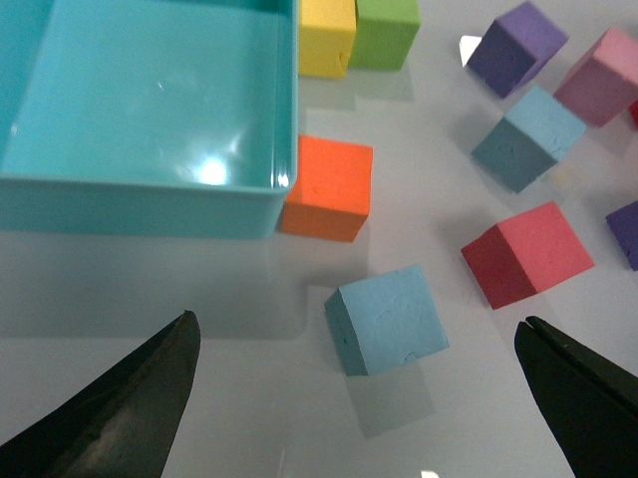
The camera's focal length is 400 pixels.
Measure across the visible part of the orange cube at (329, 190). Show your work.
True span: about 7.8 cm
Edges: (322, 238), (338, 142)
Span in the image = sqrt((338 - 322)^2 + (238 - 142)^2) = 97 px
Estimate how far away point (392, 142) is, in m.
0.39
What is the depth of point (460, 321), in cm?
33.2
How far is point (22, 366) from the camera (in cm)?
27.5
